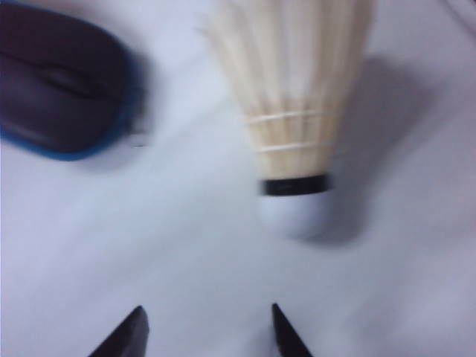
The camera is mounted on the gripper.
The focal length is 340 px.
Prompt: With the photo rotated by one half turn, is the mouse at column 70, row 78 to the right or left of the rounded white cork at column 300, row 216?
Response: right

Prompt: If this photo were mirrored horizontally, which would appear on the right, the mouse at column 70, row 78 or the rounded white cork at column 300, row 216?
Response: the mouse

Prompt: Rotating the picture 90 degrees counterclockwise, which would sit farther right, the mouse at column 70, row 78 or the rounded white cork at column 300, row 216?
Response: the rounded white cork

